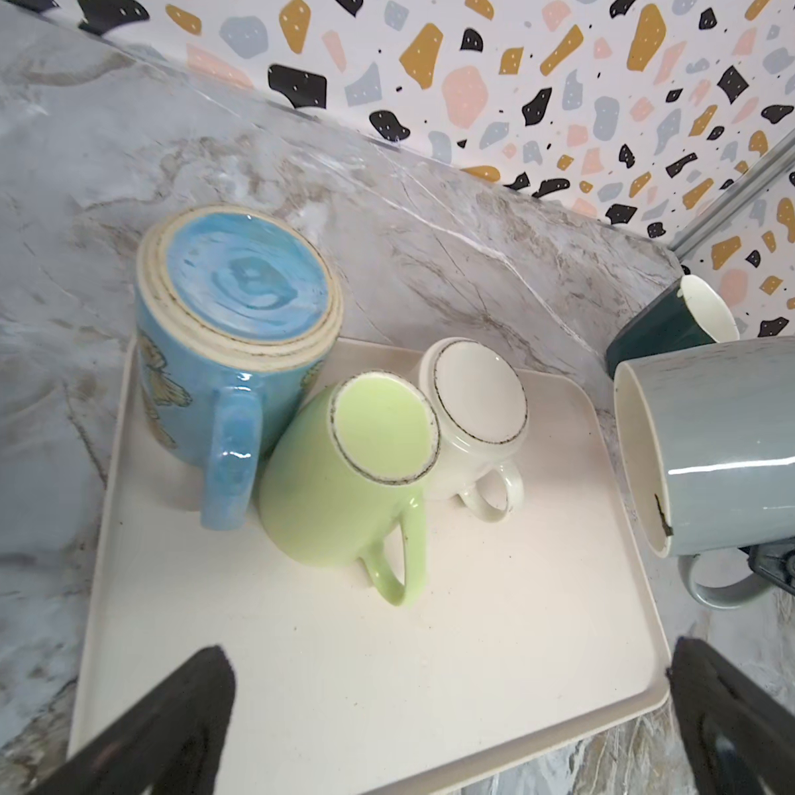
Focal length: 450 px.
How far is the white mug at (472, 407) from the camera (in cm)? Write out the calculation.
True size ≈ 11.6 cm
Edges: (467, 339), (481, 518)
Size in pixels = sqrt((481 - 467)^2 + (518 - 339)^2) = 180 px
Depth = focal length * true size / size in pixels = 450 * 11.6 / 180 = 29.0 cm
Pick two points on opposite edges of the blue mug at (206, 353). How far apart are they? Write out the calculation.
True size ≈ 12.5 cm
Edges: (161, 443), (274, 220)
Size in pixels = sqrt((274 - 161)^2 + (443 - 220)^2) = 250 px
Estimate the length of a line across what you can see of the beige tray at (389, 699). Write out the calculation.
True size ≈ 38.6 cm
Edges: (96, 565), (653, 601)
Size in pixels = sqrt((653 - 96)^2 + (601 - 565)^2) = 558 px
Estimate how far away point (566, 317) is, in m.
0.51
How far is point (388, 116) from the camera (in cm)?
49.2
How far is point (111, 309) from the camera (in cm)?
26.9
